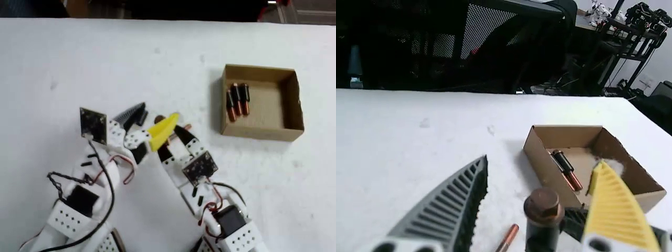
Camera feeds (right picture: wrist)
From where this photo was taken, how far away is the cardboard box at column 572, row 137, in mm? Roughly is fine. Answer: Roughly 415 millimeters from the viewpoint.
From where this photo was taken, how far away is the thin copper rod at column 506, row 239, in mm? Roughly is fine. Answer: Roughly 256 millimeters from the viewpoint.
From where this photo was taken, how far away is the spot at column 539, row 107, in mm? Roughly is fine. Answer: Roughly 521 millimeters from the viewpoint.
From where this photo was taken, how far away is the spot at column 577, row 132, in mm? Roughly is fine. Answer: Roughly 411 millimeters from the viewpoint.
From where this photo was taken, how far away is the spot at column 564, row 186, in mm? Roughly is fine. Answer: Roughly 297 millimeters from the viewpoint.
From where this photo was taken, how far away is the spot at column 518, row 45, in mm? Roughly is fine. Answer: Roughly 627 millimeters from the viewpoint.
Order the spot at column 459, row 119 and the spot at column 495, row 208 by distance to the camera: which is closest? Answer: the spot at column 495, row 208
